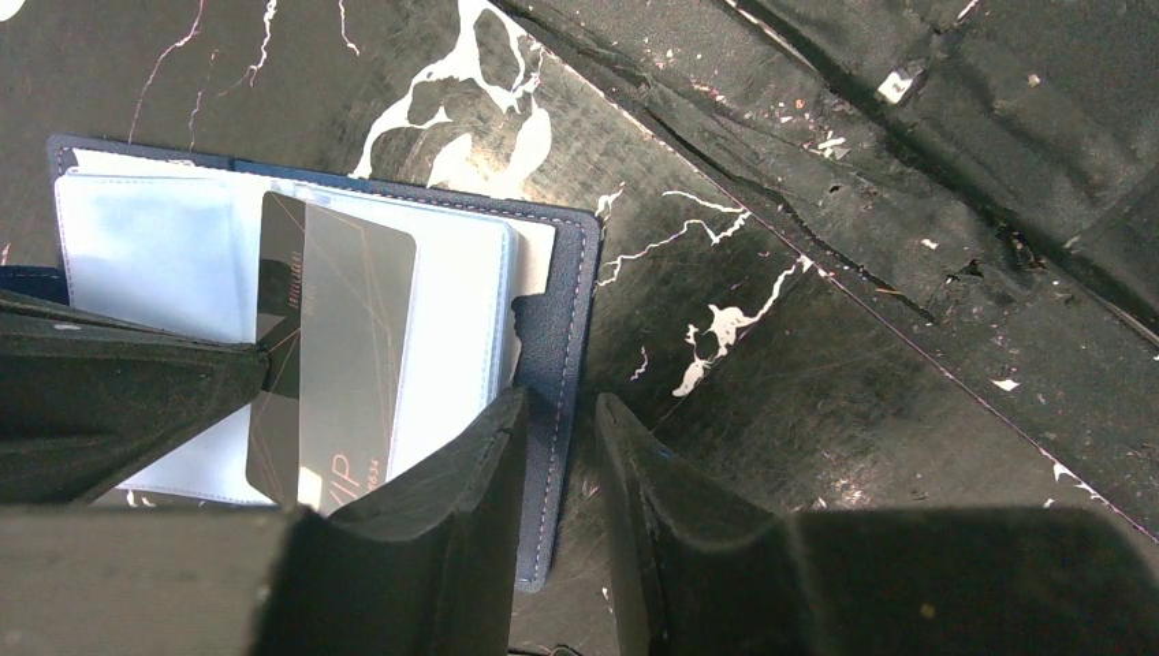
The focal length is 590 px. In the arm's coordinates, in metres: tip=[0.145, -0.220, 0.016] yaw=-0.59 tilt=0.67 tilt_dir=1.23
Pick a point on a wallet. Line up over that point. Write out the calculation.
Wallet: at (525, 246)
Where the gripper would land: (561, 400)
Gap right in the picture ≈ -0.008 m
Gap up in the picture ≈ 0.039 m
Picture right, in the arm's axes = (cos(yaw), sin(yaw)) = (cos(-0.59), sin(-0.59)) = (0.831, -0.556)
Picture up, in the arm's axes = (-sin(yaw), cos(yaw)) = (0.556, 0.831)
Move = gap right * picture right + gap up * picture up = -0.008 * (0.831, -0.556) + 0.039 * (0.556, 0.831) = (0.015, 0.037) m
Target = tip + move = (0.145, -0.220) + (0.015, 0.037) = (0.160, -0.183) m
Length of the move = sqrt(0.015^2 + 0.037^2) = 0.040 m
Already lined up (within 0.02 m)? 0.040 >= 0.02, so no
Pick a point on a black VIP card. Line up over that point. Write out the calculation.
Black VIP card: at (335, 274)
Where the gripper would land: (561, 400)
Gap right in the picture ≈ -0.056 m
Gap up in the picture ≈ 0.033 m
Picture right, in the arm's axes = (cos(yaw), sin(yaw)) = (cos(-0.59), sin(-0.59)) = (0.831, -0.556)
Picture up, in the arm's axes = (-sin(yaw), cos(yaw)) = (0.556, 0.831)
Move = gap right * picture right + gap up * picture up = -0.056 * (0.831, -0.556) + 0.033 * (0.556, 0.831) = (-0.028, 0.059) m
Target = tip + move = (0.145, -0.220) + (-0.028, 0.059) = (0.117, -0.161) m
Length of the move = sqrt((-0.028)^2 + 0.059^2) = 0.065 m
Already lined up (within 0.02 m)? 0.065 >= 0.02, so no
